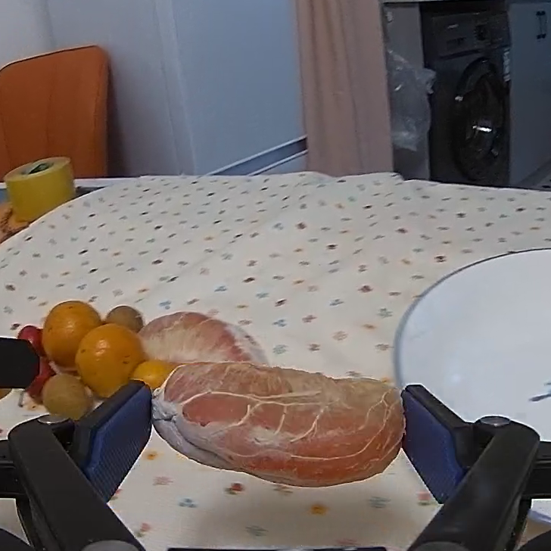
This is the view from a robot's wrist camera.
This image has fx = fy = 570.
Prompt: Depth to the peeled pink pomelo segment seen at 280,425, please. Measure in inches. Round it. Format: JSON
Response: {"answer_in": 5}

